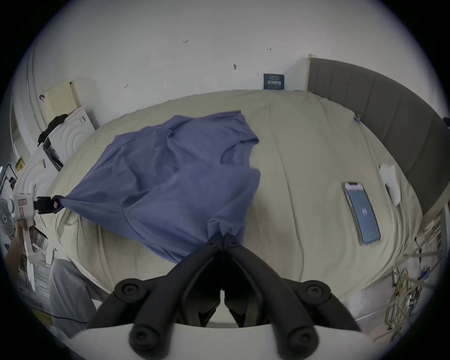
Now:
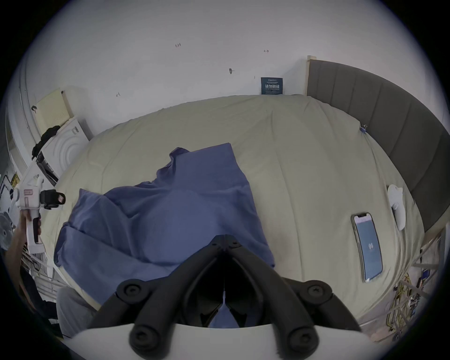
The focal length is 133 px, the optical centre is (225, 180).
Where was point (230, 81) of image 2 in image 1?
[234, 77]
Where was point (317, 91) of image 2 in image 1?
[316, 87]
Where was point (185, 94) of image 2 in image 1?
[191, 87]
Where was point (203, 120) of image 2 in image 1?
[208, 108]
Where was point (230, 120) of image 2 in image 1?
[233, 108]
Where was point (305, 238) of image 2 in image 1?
[298, 197]
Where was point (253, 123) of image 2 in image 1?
[253, 110]
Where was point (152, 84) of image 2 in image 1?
[159, 78]
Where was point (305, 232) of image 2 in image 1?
[297, 192]
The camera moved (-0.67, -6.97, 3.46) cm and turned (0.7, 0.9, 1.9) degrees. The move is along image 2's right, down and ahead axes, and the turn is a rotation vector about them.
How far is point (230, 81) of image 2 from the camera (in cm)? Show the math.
Match in image 1: (234, 77)
Lens distortion: too large to triangulate
Depth by eye ~ 81.7 cm
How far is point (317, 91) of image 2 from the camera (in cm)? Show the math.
Match in image 1: (316, 87)
Lens distortion: too large to triangulate
Depth by eye ~ 61.7 cm
